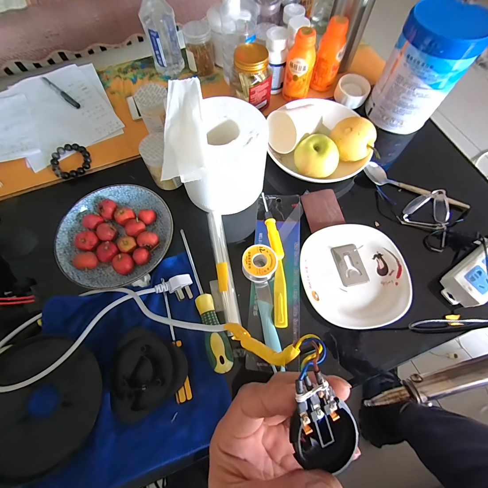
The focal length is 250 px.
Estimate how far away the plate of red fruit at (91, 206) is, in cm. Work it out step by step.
Endpoints: (55, 237), (172, 237)
Real size ~ 19.4 cm
Size in pixels = 172 - 55 = 117 px
Depth = focal length * real size / size in pixels = 250 * 19.4 / 117 = 41.5 cm
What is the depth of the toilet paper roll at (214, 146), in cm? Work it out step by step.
Endpoints: (197, 77), (197, 207)
Real size ~ 21.9 cm
Size in pixels = 207 - 77 = 130 px
Depth = focal length * real size / size in pixels = 250 * 21.9 / 130 = 42.1 cm
